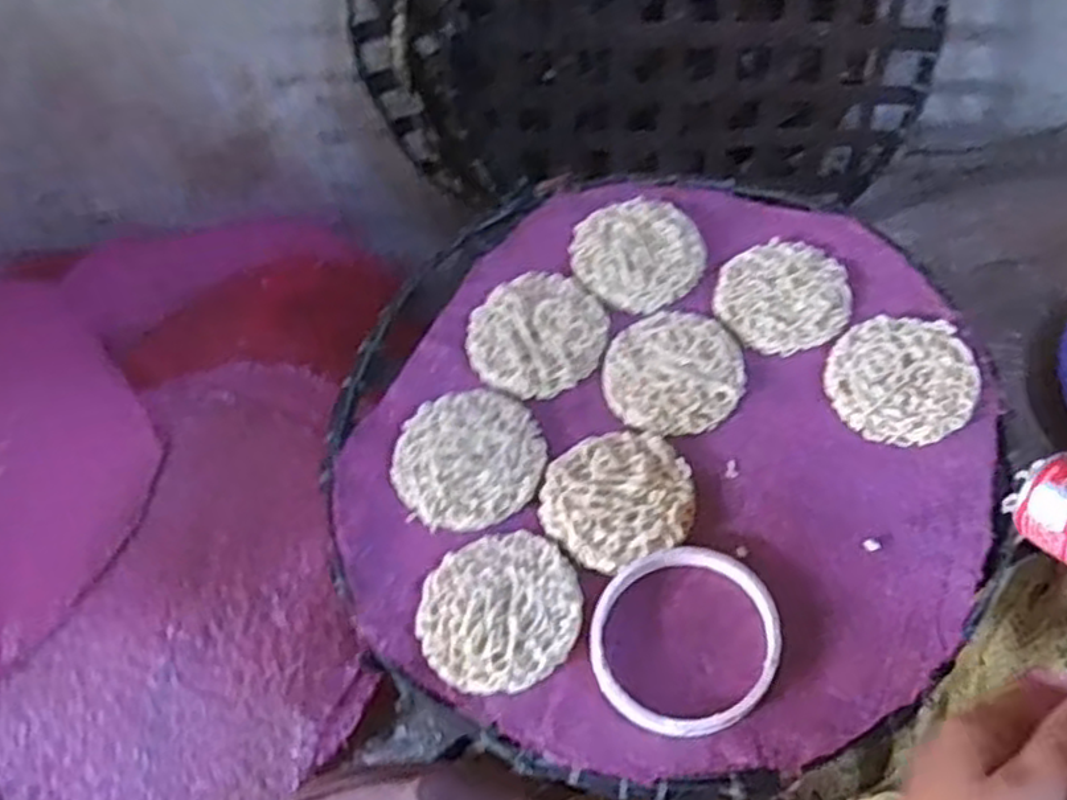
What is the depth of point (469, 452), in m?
0.470
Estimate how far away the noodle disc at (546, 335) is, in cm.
51.2
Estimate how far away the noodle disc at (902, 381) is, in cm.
49.7
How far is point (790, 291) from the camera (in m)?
0.521
